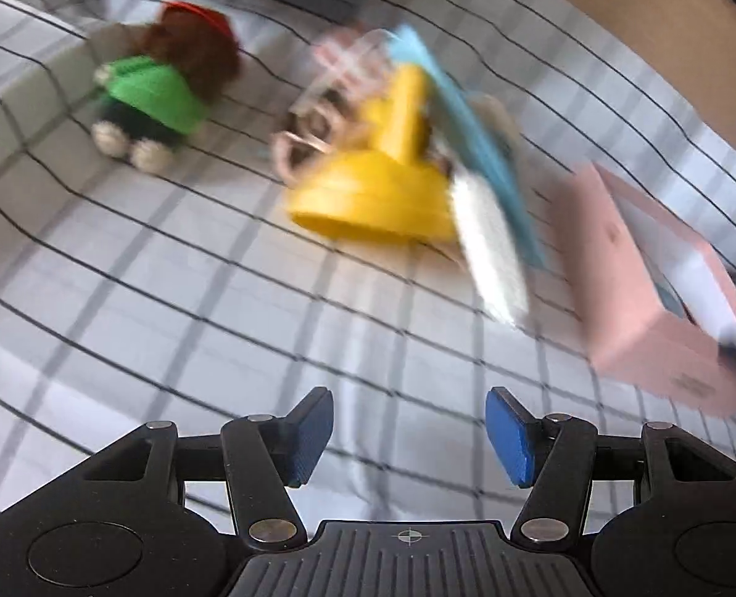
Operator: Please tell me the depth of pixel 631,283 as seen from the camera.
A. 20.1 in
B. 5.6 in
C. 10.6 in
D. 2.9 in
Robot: C.
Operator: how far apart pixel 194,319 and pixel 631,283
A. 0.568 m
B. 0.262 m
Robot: B.
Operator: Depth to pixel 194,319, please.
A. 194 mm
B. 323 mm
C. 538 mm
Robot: A.
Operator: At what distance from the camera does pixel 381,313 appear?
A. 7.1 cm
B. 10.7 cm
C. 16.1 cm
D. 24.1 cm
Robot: D.
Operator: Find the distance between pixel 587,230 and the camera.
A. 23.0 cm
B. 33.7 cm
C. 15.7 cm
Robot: B.
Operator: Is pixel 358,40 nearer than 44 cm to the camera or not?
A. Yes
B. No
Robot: A.
